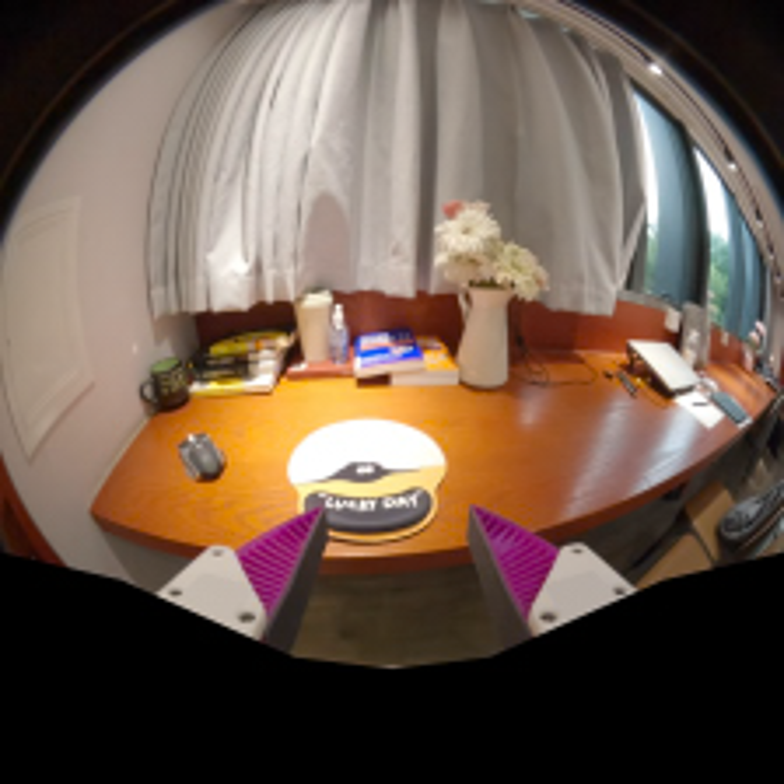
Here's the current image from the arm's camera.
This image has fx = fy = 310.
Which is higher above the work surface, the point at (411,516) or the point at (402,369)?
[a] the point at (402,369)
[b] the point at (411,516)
[a] the point at (402,369)

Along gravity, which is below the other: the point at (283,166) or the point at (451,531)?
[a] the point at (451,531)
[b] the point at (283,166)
[a] the point at (451,531)

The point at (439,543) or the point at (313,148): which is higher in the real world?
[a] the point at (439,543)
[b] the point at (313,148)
[b] the point at (313,148)

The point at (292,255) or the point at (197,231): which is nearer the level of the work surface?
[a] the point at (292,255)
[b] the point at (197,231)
[a] the point at (292,255)

